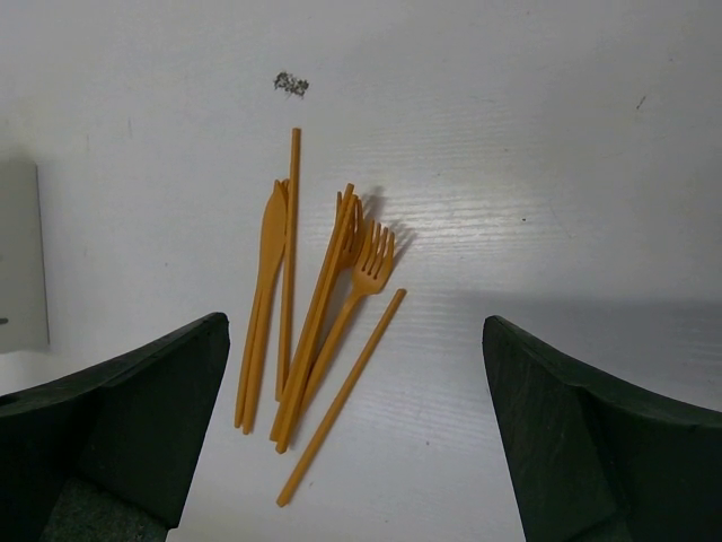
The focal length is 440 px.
Q: What is the lateral distance, with direction, from the gripper tips to the knife located at (269, 243)? I need it in centimetres.
A: left 6.6
Q: Need depth of the knife located at (269, 243) from the camera. I need it in centimetres. Just the number.
A: 30.8
